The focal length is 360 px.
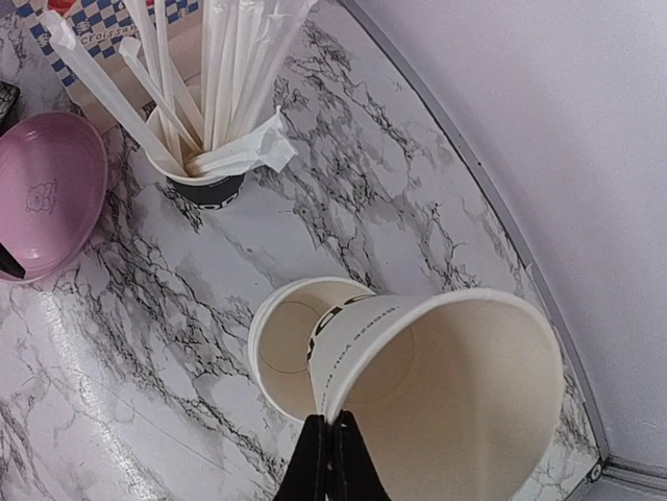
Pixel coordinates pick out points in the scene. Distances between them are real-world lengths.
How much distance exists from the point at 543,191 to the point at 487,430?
349 millimetres

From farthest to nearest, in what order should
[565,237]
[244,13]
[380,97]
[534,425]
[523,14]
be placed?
[380,97] → [565,237] → [523,14] → [244,13] → [534,425]

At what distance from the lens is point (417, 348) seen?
0.548ft

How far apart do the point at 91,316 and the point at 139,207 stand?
4.82 inches

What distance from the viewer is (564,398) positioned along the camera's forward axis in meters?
0.378

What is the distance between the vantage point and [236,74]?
203 mm

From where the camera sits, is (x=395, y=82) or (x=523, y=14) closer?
(x=523, y=14)

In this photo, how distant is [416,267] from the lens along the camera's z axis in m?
0.378

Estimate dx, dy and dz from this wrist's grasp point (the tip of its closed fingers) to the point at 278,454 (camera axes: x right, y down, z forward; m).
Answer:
(-0.046, 0.147, 0.212)

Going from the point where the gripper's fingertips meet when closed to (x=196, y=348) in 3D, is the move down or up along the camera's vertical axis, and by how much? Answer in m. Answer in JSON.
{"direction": "down", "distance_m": 0.043}

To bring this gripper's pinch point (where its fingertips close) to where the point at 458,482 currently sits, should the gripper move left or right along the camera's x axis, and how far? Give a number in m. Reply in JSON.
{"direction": "right", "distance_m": 0.050}

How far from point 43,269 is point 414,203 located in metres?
0.410

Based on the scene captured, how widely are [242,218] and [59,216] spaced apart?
0.204 meters

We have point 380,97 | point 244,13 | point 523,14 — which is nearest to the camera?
point 244,13

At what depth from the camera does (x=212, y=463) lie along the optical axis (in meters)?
0.291

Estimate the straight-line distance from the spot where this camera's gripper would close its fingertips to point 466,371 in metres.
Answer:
0.073

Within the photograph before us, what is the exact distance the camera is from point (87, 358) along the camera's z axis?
0.290 m

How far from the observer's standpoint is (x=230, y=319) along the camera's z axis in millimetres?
329

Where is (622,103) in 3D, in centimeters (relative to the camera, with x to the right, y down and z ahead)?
(27.5, -13.3, 23.4)

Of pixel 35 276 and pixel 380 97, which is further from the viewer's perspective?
pixel 380 97

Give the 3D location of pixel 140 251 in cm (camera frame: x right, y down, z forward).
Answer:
(-18.4, 0.3, 32.6)

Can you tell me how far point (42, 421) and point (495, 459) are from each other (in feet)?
1.315

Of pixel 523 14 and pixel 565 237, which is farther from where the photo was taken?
pixel 565 237

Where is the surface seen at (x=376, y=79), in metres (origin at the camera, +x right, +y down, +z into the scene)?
(0.067, -0.218, 0.431)

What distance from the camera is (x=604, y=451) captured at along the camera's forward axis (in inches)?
14.98

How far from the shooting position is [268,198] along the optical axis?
365mm

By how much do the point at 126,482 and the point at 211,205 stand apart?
293mm
